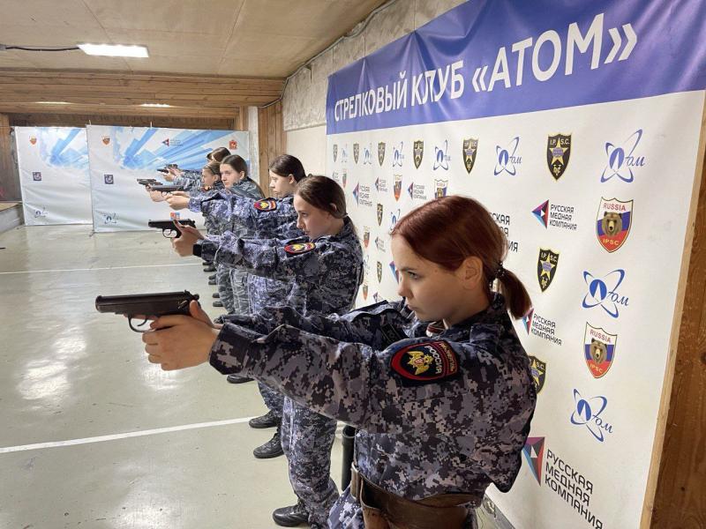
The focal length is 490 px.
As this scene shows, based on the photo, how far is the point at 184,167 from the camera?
9.77 meters

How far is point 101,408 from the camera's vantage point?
313 centimetres

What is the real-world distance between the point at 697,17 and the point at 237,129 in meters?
10.3

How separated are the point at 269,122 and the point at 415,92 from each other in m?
6.04

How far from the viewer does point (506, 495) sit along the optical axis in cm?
218

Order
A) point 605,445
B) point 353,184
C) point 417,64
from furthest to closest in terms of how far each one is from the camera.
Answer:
point 353,184 > point 417,64 > point 605,445

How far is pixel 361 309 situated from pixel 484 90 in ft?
4.74

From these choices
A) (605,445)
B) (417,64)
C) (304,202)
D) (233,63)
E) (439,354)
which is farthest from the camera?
(233,63)

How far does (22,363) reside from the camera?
378 centimetres

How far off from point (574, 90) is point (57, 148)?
1125cm

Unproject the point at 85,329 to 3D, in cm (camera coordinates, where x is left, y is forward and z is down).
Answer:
(247, 454, 60)

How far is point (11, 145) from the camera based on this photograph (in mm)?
11297

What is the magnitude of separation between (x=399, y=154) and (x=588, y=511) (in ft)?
7.24

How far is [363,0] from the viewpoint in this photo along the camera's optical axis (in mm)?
3590

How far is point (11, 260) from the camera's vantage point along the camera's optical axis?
7141 millimetres

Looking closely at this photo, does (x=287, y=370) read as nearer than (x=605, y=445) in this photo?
Yes

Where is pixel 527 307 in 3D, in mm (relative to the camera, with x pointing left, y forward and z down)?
(-345, 972, 85)

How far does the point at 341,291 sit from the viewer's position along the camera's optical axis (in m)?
1.95

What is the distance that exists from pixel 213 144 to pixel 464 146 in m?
8.18

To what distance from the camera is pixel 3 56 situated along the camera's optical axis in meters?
5.69

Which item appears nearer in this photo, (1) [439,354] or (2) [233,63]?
(1) [439,354]

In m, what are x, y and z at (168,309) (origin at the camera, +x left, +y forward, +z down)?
(0.36, 0.95, 0.09)

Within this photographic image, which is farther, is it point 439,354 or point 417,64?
point 417,64
